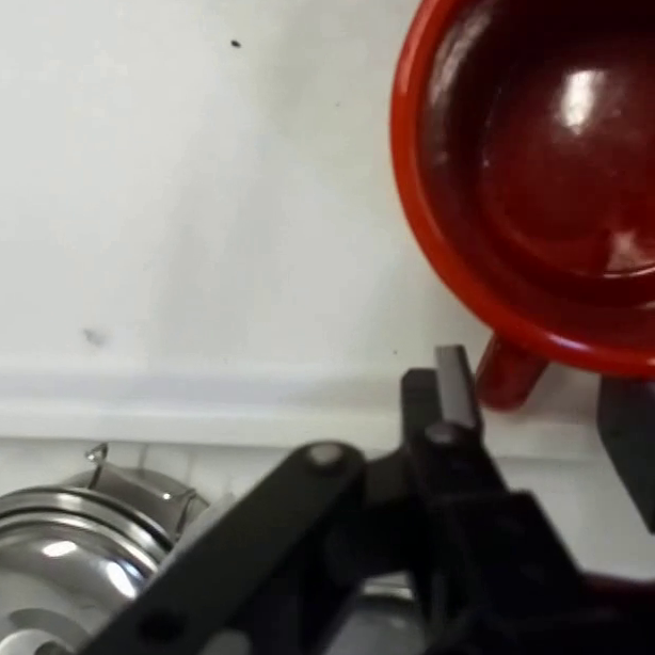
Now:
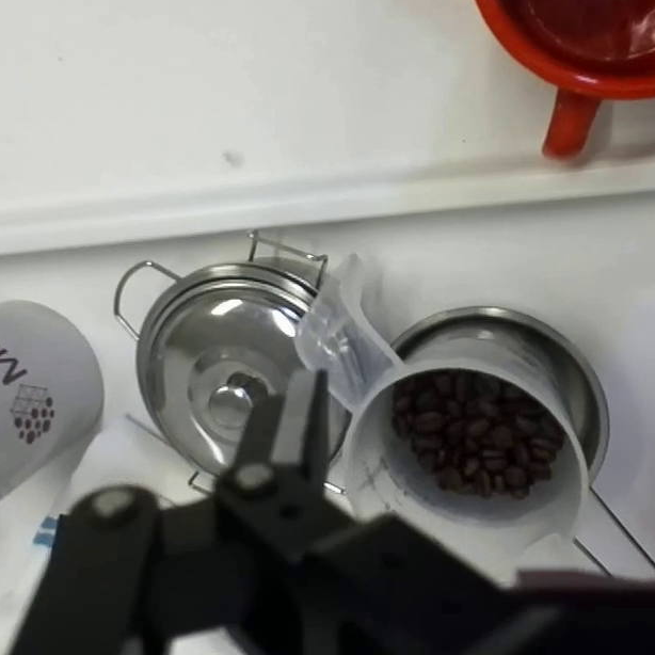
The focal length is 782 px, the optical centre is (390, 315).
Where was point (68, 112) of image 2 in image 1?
out of view
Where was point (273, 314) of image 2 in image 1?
[109, 568]
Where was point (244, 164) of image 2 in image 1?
[109, 346]
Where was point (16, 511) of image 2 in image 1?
out of view
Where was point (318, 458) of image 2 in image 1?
on the gripper
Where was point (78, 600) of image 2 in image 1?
on the gripper
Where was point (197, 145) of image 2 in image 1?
[53, 316]
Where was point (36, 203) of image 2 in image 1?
out of view
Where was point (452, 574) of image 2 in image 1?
on the gripper
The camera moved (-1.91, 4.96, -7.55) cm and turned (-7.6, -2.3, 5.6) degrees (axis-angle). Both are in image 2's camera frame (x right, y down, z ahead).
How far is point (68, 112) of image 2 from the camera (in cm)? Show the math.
Match in image 1: out of view, so can't triangulate
Estimated depth ≈ 34.8 cm
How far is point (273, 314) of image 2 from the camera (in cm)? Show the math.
Match in image 1: (109, 568)
Lens distortion: small
With the camera's turn undone = (109, 568) rotated by (7.6, 2.3, -5.6) degrees = (173, 478)
Shift in y = 478 − 314 = 164 px
Pixels from centre = 478 − 315 = 163 px
Depth = (focal length × move down − pixels from centre × move ahead) / shift = (782 × 4.96 − 163 × (-7.55)) / 164 = (3878.72 − (-1230.65)) / 164 = 5109.37 / 164 = 31.2 cm
